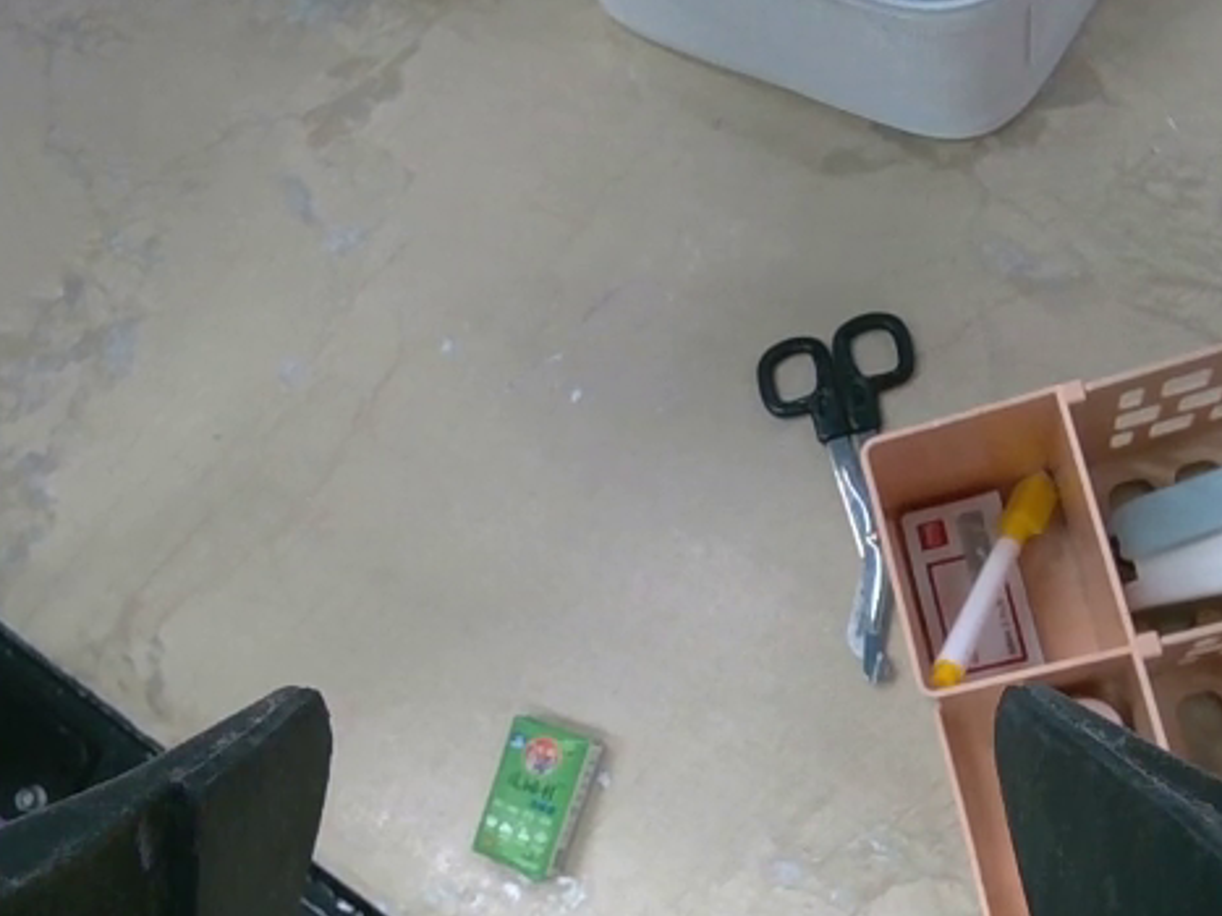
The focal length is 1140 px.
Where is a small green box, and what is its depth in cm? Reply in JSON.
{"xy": [548, 768], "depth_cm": 44.8}
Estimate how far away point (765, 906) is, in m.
0.43
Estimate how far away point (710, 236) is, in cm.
49.2
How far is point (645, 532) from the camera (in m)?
0.47
